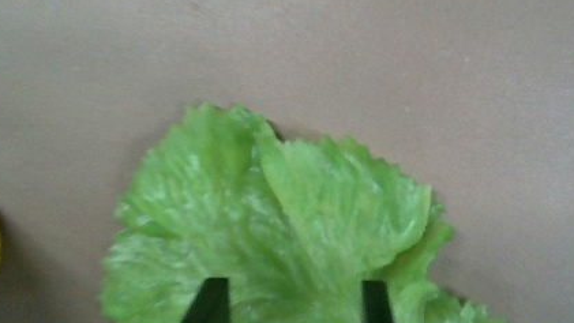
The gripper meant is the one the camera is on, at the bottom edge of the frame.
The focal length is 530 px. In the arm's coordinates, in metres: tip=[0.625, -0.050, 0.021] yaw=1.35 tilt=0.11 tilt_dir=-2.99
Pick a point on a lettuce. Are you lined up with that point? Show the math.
Lettuce: at (299, 220)
Spot straight below the gripper: (300, 298)
Offset right in the picture ≈ 0.000 m
Offset up in the picture ≈ 0.026 m
Picture right, in the arm's axes = (cos(yaw), sin(yaw)) = (cos(1.35), sin(1.35)) = (0.219, 0.976)
Picture up, in the arm's axes = (-sin(yaw), cos(yaw)) = (-0.976, 0.219)
Move = offset right × picture right + offset up × picture up = 0.000 × (0.219, 0.976) + 0.026 × (-0.976, 0.219) = (-0.025, 0.006) m
Target = tip + move = (0.625, -0.050) + (-0.025, 0.006) = (0.600, -0.044) m
Length of the move = √((-0.025)² + 0.006²) = 0.026 m
Lined up (within 0.02 m)? 0.026 ≥ 0.02, so no
